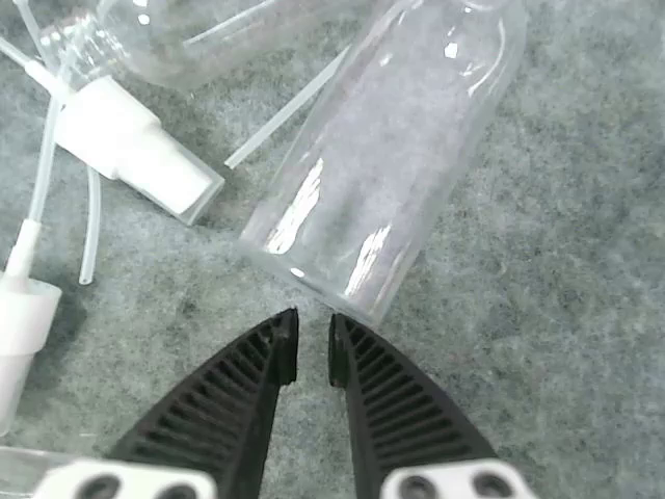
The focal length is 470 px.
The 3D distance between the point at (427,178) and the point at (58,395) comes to 5 inches.
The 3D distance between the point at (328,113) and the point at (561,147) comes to 3 inches.
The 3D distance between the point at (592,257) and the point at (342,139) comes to 4 inches.
